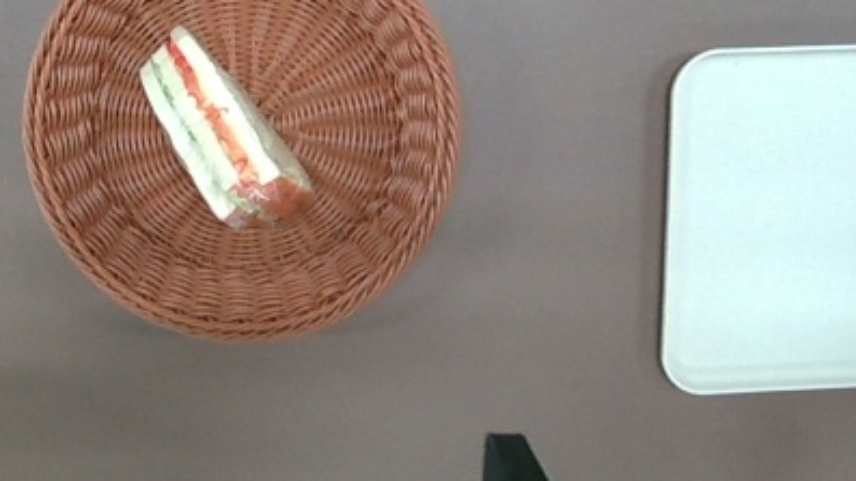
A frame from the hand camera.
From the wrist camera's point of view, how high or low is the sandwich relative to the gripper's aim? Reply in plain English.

In gripper coordinates, the vertical delta from the gripper's pointing axis to the sandwich is 2.2 cm up.

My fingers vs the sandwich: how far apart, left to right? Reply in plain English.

The left/right displacement of the sandwich relative to the tool tip is 3.6 cm left.

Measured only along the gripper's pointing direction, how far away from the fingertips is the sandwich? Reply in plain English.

The along-axis distance from the fingertips to the sandwich works out to 35.8 cm.

